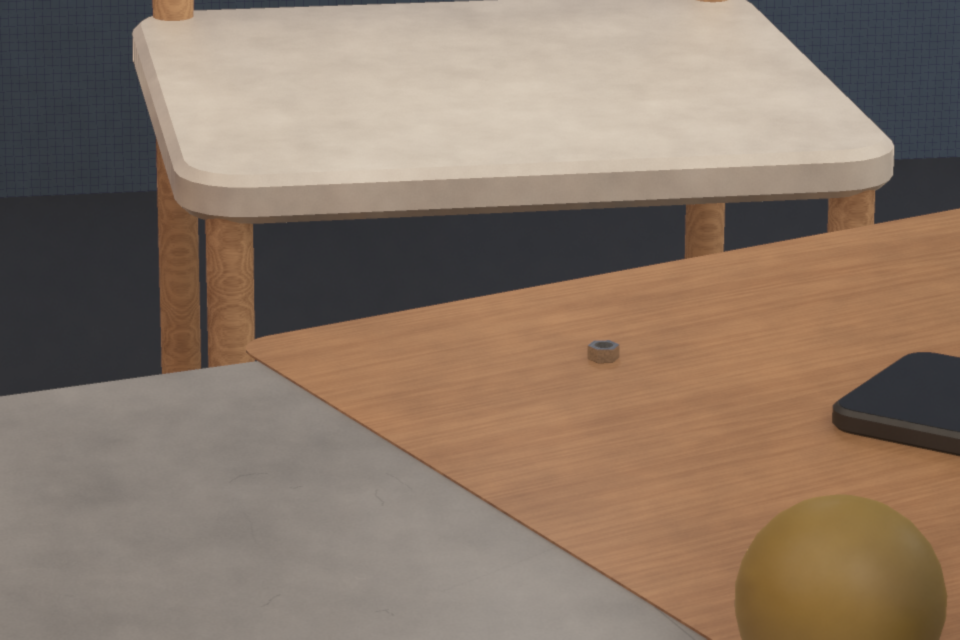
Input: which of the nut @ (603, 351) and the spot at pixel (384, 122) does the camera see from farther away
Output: spot at pixel (384, 122)
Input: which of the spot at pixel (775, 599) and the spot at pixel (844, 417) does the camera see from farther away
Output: spot at pixel (844, 417)
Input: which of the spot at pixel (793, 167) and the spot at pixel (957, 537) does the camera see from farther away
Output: spot at pixel (793, 167)
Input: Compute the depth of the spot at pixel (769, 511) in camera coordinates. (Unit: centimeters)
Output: 108.0
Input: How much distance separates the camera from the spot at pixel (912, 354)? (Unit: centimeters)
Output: 119.4
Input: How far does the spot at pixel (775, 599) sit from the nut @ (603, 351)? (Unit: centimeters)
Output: 29.4
